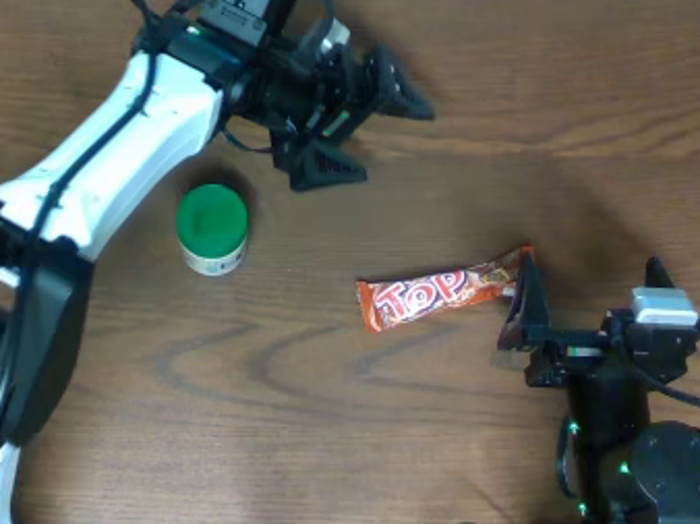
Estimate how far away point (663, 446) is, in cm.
59.8
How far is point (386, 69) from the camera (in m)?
0.726
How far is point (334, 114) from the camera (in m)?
0.722
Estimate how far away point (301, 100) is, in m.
0.727
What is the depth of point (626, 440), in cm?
61.5
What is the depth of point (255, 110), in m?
0.735
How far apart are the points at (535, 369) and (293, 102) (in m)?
0.276
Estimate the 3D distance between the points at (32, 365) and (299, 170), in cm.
37.0
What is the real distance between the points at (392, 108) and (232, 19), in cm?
14.1
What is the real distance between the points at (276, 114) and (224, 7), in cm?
9.7
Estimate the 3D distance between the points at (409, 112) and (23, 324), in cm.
37.7
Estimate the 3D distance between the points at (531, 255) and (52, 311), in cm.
42.9
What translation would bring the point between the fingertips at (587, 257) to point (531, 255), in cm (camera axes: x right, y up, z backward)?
-4.9, 0.2, 1.1
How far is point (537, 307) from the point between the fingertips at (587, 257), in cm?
8.4
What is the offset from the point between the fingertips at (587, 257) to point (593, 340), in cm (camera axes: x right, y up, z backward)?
-2.1, -5.7, 6.6
